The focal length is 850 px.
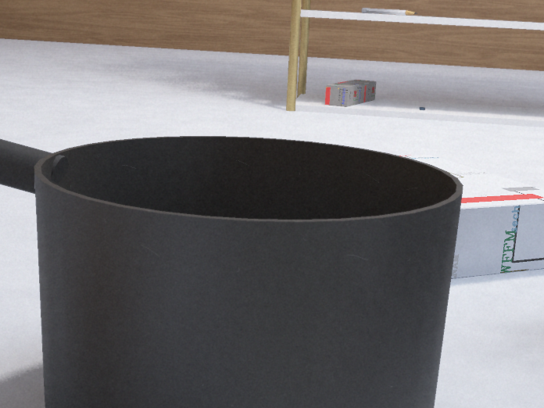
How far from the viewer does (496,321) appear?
546mm

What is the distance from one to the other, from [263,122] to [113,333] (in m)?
1.105

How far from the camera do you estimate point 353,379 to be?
336 mm

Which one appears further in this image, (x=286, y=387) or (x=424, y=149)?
(x=424, y=149)

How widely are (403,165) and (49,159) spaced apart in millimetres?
185

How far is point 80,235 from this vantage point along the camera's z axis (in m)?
0.335

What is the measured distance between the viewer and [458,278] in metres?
0.632

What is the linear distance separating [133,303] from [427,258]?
0.121 meters

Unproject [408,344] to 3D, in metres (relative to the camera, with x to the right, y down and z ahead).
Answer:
(0.057, 0.059, 0.352)

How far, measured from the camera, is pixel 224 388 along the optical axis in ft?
1.067

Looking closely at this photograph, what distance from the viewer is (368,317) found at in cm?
33.2

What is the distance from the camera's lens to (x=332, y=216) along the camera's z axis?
0.496 meters

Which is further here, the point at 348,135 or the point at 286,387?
the point at 348,135

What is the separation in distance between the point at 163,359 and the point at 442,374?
0.639ft

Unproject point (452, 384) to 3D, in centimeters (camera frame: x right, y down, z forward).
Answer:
(9.6, 9.7, 44.9)

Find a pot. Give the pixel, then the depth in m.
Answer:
[236,289], 0.315 m

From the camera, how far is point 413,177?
1.477ft
